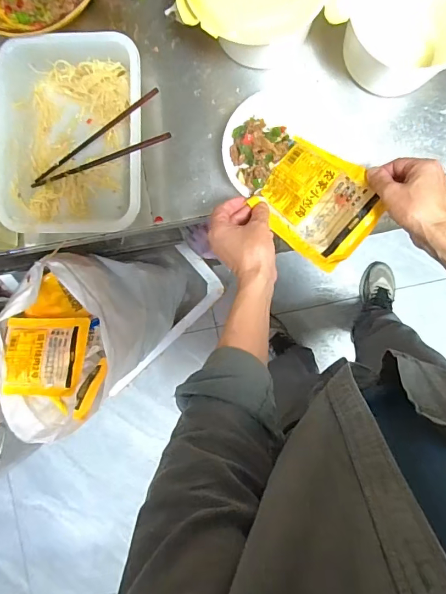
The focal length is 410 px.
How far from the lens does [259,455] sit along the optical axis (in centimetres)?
39.8

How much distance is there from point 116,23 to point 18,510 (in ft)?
5.156

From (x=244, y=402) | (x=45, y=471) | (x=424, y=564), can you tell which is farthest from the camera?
(x=45, y=471)

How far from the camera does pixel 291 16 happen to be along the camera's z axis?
1.584 feet

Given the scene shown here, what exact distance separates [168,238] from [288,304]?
1.909 feet

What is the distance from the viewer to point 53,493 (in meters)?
1.498

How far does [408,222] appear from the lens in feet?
1.471

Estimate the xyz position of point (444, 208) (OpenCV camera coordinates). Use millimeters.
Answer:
(243, -98, 442)

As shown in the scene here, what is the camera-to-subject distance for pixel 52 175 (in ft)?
2.043

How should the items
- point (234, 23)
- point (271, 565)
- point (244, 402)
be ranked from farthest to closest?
point (234, 23) > point (244, 402) > point (271, 565)

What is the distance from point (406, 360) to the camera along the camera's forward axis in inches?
16.07

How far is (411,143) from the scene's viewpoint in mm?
631

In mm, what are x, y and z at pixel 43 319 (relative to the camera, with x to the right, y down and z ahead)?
(-356, 41, 836)

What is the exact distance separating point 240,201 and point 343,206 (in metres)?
0.135

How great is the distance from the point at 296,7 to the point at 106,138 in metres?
0.329

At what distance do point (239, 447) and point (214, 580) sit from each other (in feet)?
0.403

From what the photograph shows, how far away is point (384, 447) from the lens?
324 millimetres

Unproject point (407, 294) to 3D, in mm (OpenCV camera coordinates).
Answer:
(572, -12, 1276)

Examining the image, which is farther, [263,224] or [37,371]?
[37,371]

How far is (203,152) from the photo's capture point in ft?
2.050

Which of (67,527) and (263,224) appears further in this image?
(67,527)

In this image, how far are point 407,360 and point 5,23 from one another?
2.344 feet
